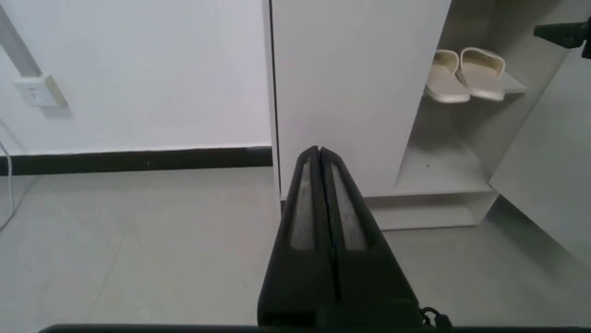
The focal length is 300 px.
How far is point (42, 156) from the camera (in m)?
0.684
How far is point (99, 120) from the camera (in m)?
0.643
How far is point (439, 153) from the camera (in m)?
0.593
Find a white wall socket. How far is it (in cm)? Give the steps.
Location: (38, 88)
Edges: (37, 77), (40, 107)
Apparent span = √((40 - 37)² + (107 - 77)²) = 30 px
Real span ≈ 6.0 cm
Distance from the camera = focal length × real span / apparent span = 300 × 6.0 / 30 = 60.0 cm
